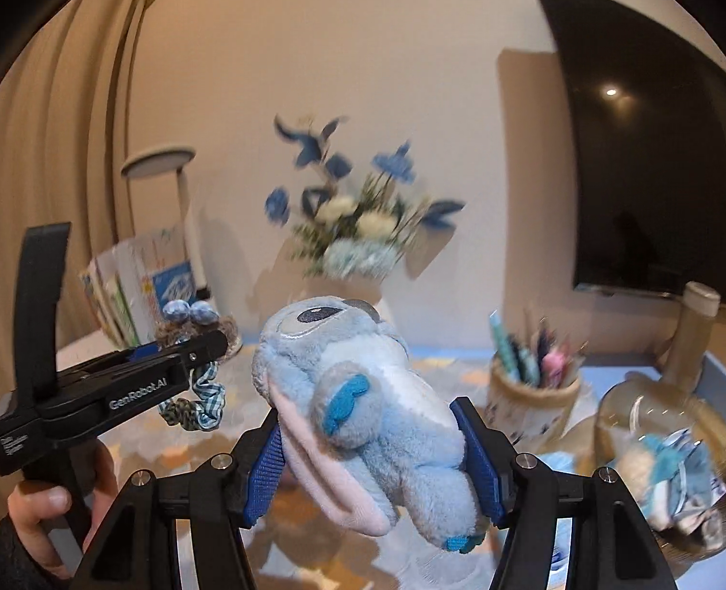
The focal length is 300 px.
> What distance is the scrunchie at (193, 403) from the camera at?
1: 9 cm
2: 5 cm
3: 16 cm
4: 31 cm
3
> How far into the scene is the worktop at (463, 364), counting from the camera?
1: 97 cm
2: 23 cm
3: 12 cm
4: 48 cm
4
> Is the blue plush toy at (361, 408) or is the pen holder at (531, 397) the farther one from the camera?
1: the blue plush toy
2: the pen holder
2
> Estimate the real-world distance between the scrunchie at (193, 403) and the pen holder at (531, 397).
1: 50 cm
2: 97 cm
3: 14 cm
4: 26 cm
4
> What's the camera depth reading for the surface at (501, 397)?
1: 13 cm
2: 24 cm
3: 7 cm
2
